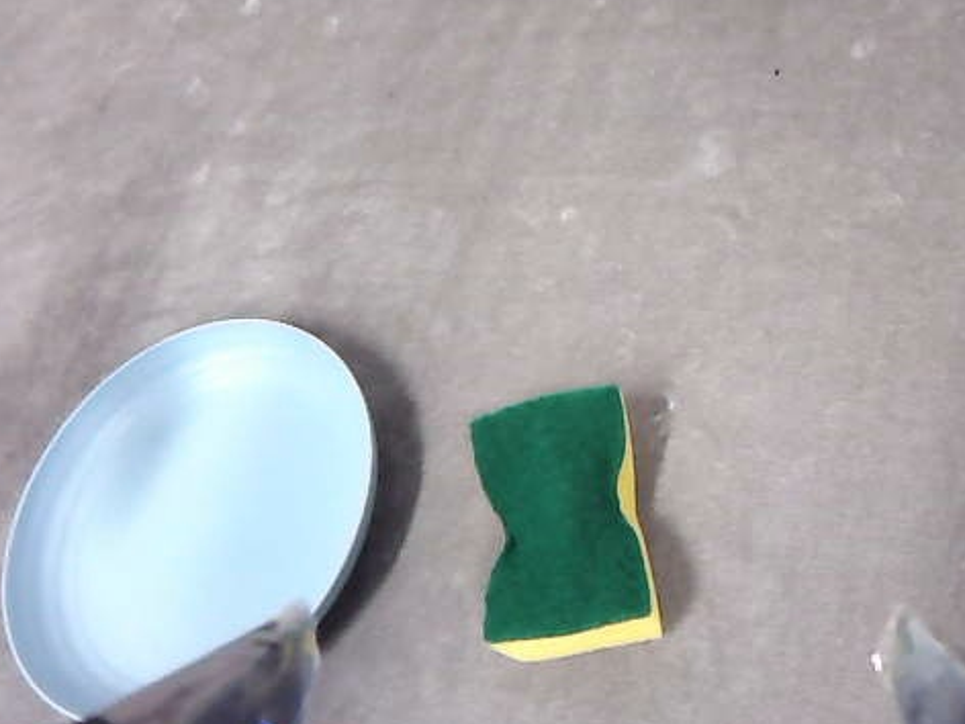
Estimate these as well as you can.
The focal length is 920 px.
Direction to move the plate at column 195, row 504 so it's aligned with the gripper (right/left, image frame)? right
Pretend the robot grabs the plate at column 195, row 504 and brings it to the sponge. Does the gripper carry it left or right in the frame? right
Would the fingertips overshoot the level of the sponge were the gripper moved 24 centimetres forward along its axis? Yep
